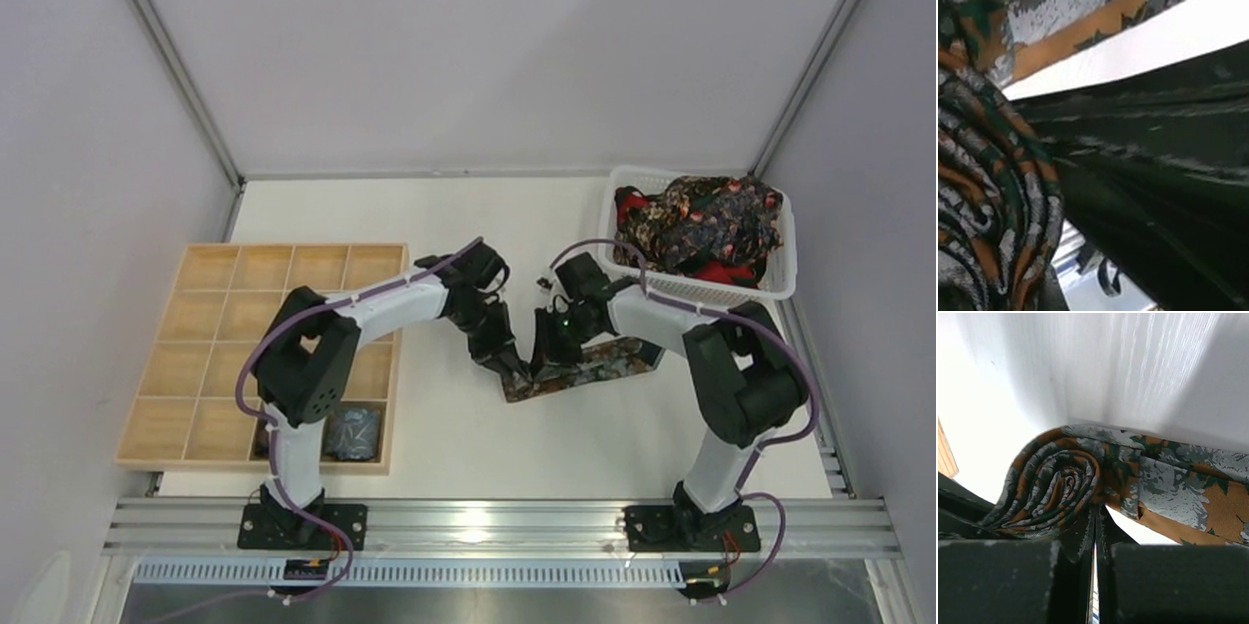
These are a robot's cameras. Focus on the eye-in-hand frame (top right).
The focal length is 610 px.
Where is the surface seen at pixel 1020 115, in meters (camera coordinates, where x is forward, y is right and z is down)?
(0.127, -0.016, -0.009)

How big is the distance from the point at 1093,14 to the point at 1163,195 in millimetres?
57

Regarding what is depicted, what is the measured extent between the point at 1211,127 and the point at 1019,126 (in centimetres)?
3.8

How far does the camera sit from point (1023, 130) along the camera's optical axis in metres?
0.125

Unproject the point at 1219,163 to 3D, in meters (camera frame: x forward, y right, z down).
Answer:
(0.114, 0.022, 0.001)

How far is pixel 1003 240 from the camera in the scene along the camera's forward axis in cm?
11.8

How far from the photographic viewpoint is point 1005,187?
12.0 cm

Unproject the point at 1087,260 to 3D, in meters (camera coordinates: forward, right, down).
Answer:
(0.453, -0.006, 0.078)

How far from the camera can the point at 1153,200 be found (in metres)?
0.136

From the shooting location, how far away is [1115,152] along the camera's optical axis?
5.05 inches

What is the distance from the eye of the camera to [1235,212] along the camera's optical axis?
130 millimetres

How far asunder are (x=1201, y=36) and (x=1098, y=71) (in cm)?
6.6

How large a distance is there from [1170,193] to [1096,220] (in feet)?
0.082

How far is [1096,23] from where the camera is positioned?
16.8 centimetres

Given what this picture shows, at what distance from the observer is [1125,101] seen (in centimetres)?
13.5

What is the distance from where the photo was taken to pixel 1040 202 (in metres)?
0.122

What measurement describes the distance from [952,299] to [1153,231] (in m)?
0.055

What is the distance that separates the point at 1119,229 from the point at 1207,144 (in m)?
0.041
